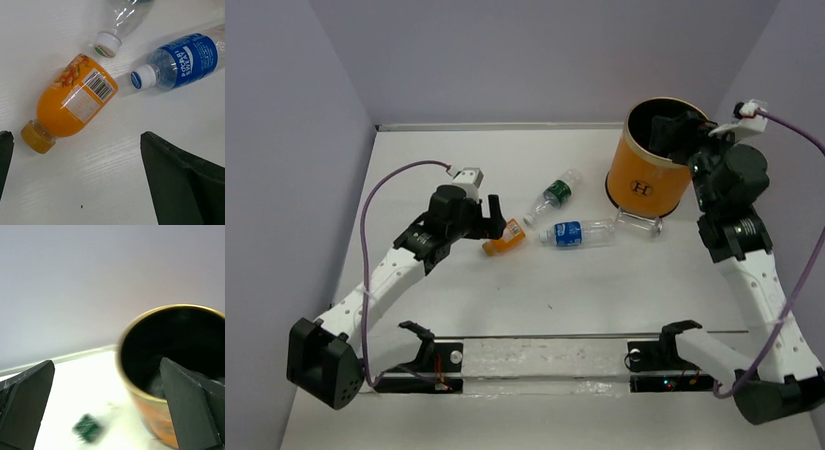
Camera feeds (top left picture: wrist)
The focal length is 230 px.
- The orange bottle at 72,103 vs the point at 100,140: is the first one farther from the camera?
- No
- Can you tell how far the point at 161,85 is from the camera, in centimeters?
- Approx. 32.3 centimeters
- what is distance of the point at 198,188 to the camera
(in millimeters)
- Approx. 81 millimeters
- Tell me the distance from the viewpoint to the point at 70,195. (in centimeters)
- Approx. 29.4 centimeters
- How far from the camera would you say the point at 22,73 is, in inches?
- Approx. 10.8 inches
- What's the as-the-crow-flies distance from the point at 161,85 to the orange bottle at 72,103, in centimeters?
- Approx. 13.9 centimeters
